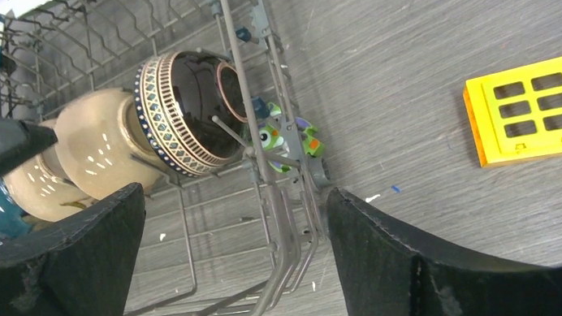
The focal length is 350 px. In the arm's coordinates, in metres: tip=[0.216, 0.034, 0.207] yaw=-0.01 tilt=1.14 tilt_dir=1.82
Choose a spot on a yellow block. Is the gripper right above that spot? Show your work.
Yellow block: at (526, 101)
Going straight down, the gripper lands at: (280, 200)
Offset right in the image ≈ 0.137 m
Offset up in the image ≈ 0.070 m
Image right, in the arm's axes = (cos(yaw), sin(yaw)) = (cos(-0.01), sin(-0.01)) = (1.000, -0.010)
Image up, in the arm's axes = (-sin(yaw), cos(yaw)) = (0.010, 1.000)
Move = offset right * image right + offset up * image up = 0.137 * (1.000, -0.010) + 0.070 * (0.010, 1.000) = (0.138, 0.069) m
Goal = tip + move = (0.216, 0.034) + (0.138, 0.069) = (0.354, 0.103) m
Distance to move = sqrt(0.138^2 + 0.069^2) = 0.154 m
Lined up (within 0.02 m)? 0.154 >= 0.02, so no
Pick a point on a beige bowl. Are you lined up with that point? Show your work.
Beige bowl: at (98, 133)
Going straight down, the gripper lands at: (280, 200)
Offset right in the image ≈ -0.175 m
Offset up in the image ≈ 0.064 m
Image right, in the arm's axes = (cos(yaw), sin(yaw)) = (cos(-0.01), sin(-0.01)) = (1.000, -0.010)
Image up, in the arm's axes = (-sin(yaw), cos(yaw)) = (0.010, 1.000)
Move = offset right * image right + offset up * image up = -0.175 * (1.000, -0.010) + 0.064 * (0.010, 1.000) = (-0.174, 0.066) m
Goal = tip + move = (0.216, 0.034) + (-0.174, 0.066) = (0.042, 0.100) m
Distance to move = sqrt((-0.174)^2 + 0.066^2) = 0.186 m
Lined up (within 0.02 m)? 0.186 >= 0.02, so no
